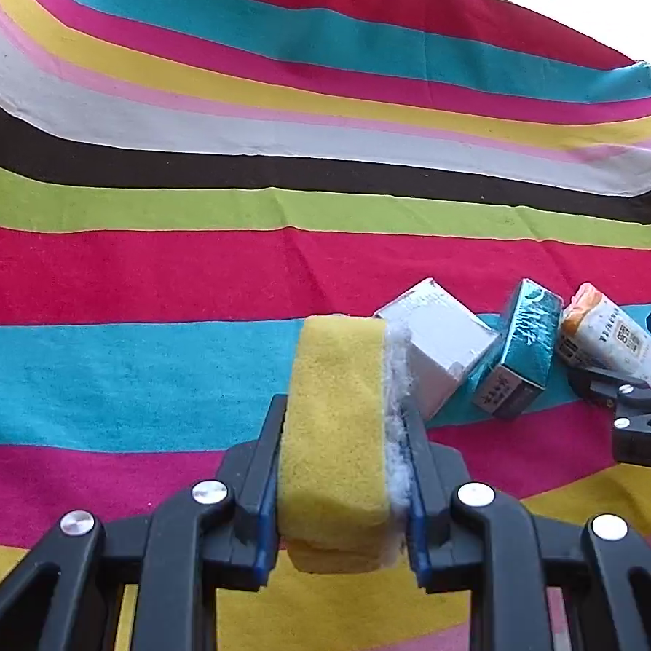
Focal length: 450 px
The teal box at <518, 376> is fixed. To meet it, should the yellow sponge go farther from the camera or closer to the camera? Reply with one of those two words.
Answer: Farther.
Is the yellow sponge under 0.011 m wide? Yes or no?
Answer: No.
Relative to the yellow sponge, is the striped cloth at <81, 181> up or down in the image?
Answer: Up.
